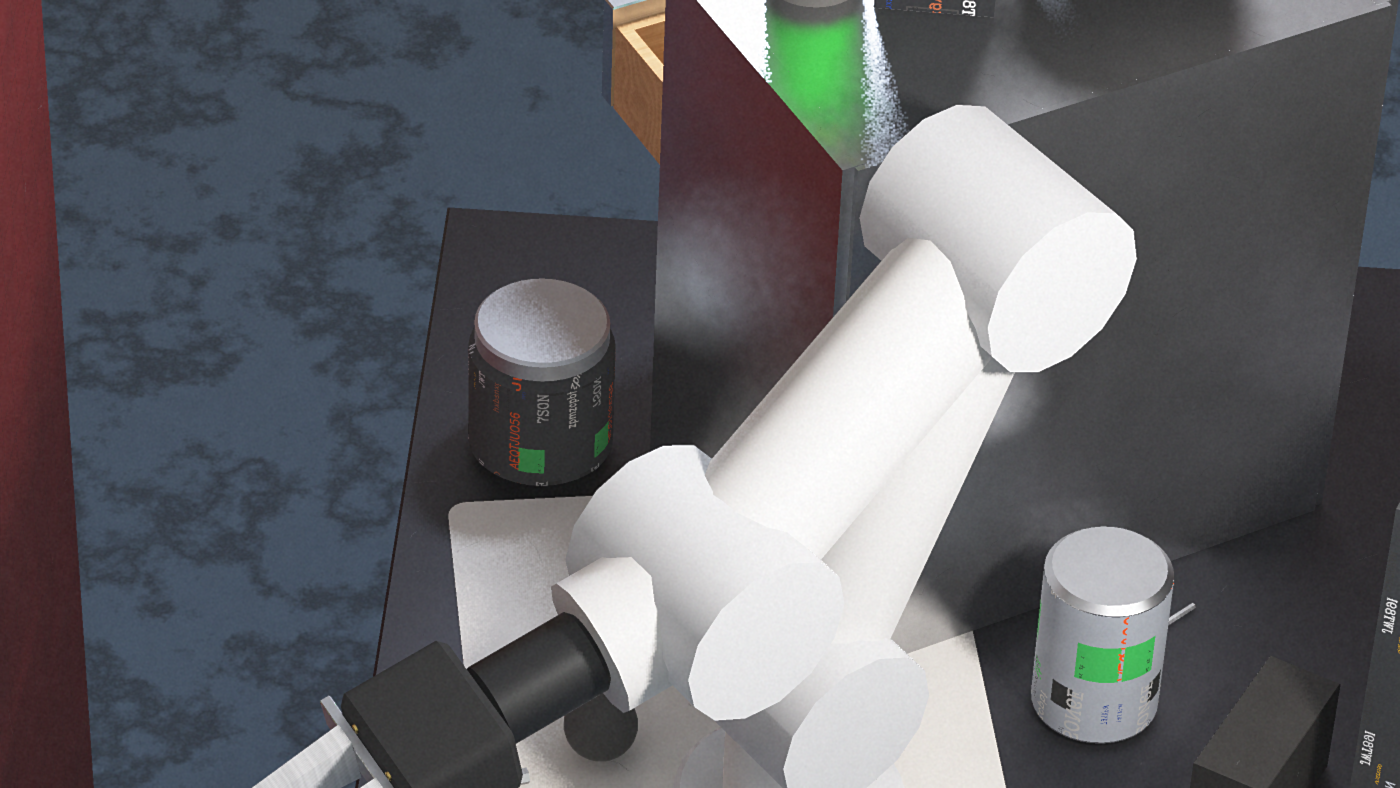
Less than 2 m from the camera: is that where the jar @ (541,382) is? True or false?
False
Less than 5 m from the camera: is that where the can @ (1101,634) is? True or false?
True
Less than 2 m from the camera: is that where the ball @ (600,730) is? True or false?
False
Less than 2 m from the camera: is that where the spot at (1033,524) is? True or false?
False
Less than 2 m from the camera: is that where the spot at (663,645) is? True or false?
False
Less than 5 m from the camera: is that where the spot at (541,616) is? True or false?
True
So how far away from us is the spot at (1102,408) in this picture? In m, please. No need to be exact. Just the number.
2.9
